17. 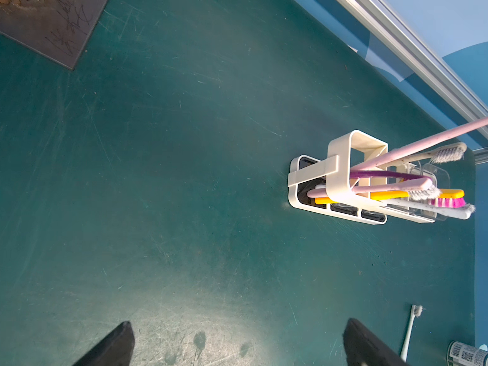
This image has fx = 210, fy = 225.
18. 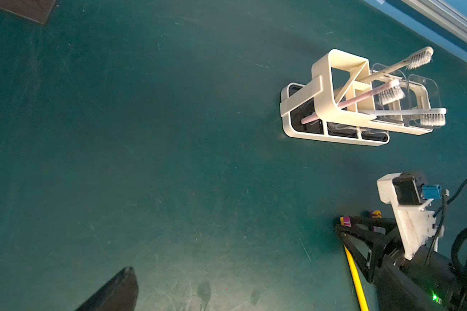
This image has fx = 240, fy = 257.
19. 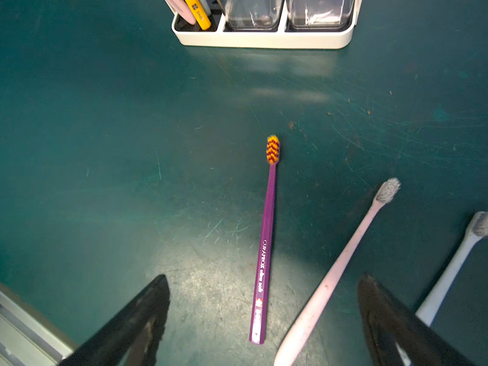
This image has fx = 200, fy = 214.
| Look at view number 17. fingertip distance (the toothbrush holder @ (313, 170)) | 24.1 centimeters |
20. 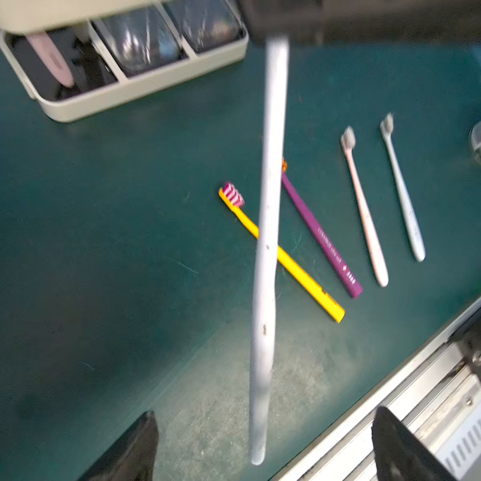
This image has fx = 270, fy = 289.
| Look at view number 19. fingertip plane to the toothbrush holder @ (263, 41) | 23.1 centimeters |
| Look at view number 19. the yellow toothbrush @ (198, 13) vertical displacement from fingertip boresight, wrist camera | 13.6 centimeters up |
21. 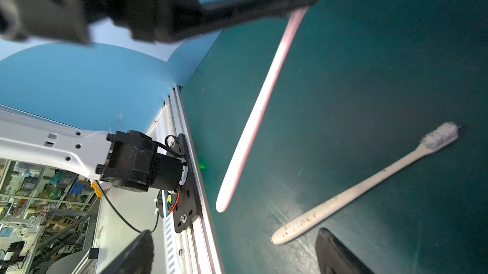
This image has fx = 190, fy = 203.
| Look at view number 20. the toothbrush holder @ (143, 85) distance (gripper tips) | 28.8 centimeters |
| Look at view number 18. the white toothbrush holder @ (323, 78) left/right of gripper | right |
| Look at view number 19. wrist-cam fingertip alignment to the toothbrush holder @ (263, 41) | 0.3 centimeters to the right and 10.8 centimeters up |
